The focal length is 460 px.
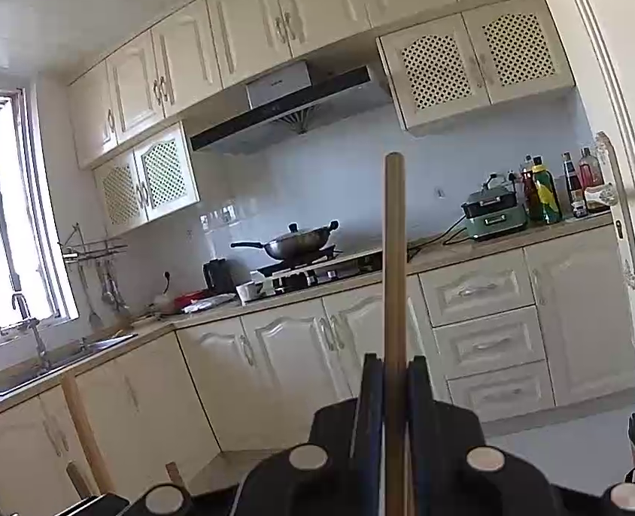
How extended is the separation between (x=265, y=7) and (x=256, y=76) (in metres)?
0.33

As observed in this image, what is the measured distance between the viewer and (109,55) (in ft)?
7.52

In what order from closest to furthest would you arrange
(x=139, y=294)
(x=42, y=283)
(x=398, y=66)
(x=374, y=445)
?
(x=374, y=445) < (x=398, y=66) < (x=42, y=283) < (x=139, y=294)

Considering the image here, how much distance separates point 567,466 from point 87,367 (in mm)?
1764

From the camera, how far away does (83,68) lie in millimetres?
2375

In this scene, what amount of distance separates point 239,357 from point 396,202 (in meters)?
1.98

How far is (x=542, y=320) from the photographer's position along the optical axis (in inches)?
60.48

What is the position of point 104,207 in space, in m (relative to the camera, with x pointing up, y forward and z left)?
(0.292, 2.567, 1.281)

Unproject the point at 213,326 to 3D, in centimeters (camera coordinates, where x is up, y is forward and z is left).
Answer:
(-30.5, 205.1, 47.3)

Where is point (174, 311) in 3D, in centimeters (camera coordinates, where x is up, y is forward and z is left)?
(-29.6, 254.9, 81.7)

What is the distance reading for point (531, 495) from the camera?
6.5 centimetres

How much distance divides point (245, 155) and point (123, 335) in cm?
113.3

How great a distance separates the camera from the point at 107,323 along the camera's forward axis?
7.931ft

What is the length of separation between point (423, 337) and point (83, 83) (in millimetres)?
2344

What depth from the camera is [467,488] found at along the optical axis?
0.231 ft

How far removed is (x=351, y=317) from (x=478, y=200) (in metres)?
0.67

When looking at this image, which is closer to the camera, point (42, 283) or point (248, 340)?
point (248, 340)

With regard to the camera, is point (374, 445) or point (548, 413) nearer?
point (374, 445)

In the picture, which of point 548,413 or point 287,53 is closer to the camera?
point 548,413

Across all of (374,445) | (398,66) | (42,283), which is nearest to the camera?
(374,445)

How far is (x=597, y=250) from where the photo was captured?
1.42 meters

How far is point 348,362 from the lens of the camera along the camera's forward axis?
1.84 m

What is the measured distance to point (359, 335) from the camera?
1.80 metres
